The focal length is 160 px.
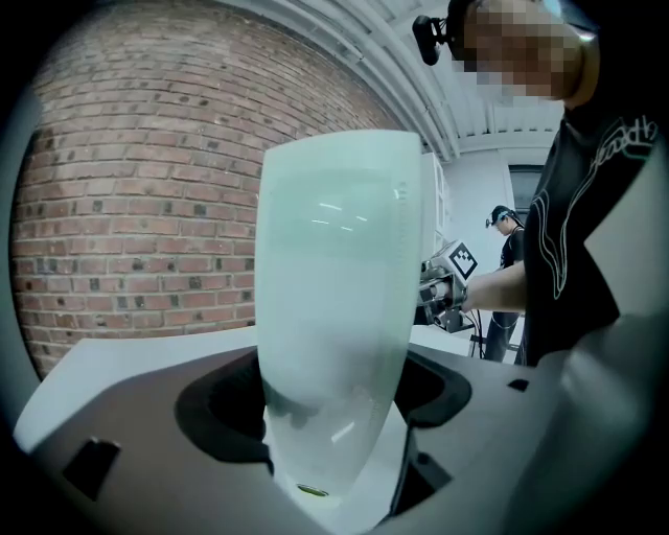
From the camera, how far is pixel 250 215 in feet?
1.709

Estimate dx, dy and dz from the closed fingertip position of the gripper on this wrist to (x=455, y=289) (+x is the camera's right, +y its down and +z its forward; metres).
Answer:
(0.195, -0.016, 0.114)

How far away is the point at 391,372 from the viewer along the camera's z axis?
0.048 metres

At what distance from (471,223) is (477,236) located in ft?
0.644

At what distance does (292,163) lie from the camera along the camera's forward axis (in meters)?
0.048

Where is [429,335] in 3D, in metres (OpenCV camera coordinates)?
(0.450, 0.321, 0.639)

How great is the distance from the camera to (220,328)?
1.564 feet

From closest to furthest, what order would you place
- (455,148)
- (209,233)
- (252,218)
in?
1. (209,233)
2. (252,218)
3. (455,148)

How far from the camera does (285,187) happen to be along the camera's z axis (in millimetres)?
49

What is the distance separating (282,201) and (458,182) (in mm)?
2752

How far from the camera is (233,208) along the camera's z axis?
1.570ft

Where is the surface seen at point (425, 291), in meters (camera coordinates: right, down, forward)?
(0.149, 0.038, 0.231)

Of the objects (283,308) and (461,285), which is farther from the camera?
(461,285)

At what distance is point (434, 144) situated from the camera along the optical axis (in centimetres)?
154.9

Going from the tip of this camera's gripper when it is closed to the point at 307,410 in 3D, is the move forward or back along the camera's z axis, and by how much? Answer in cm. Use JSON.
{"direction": "back", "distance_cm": 5.5}

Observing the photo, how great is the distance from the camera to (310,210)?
47 mm

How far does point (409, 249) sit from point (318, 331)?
0.037 m

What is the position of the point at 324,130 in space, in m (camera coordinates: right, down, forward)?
(-0.043, -0.727, 0.680)

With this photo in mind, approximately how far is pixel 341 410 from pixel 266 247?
7.2 centimetres

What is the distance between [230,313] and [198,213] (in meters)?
0.361

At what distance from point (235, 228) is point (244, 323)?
0.352m

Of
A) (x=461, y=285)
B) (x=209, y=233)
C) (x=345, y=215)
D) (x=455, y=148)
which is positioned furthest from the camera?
(x=455, y=148)

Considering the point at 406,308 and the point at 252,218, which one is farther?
the point at 252,218

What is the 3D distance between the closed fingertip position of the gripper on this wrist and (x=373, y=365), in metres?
0.066

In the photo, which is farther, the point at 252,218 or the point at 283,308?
the point at 252,218

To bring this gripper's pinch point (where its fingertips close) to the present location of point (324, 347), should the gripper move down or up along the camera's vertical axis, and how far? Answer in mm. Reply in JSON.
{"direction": "up", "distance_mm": 27}

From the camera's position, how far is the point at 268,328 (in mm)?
54
